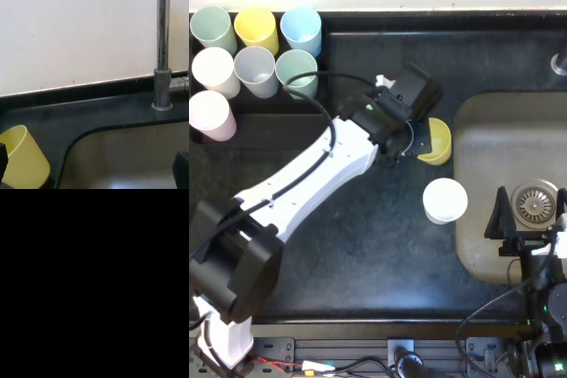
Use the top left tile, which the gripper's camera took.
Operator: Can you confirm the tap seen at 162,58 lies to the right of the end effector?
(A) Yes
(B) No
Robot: (A)
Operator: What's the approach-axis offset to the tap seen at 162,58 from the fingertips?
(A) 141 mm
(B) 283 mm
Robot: (B)
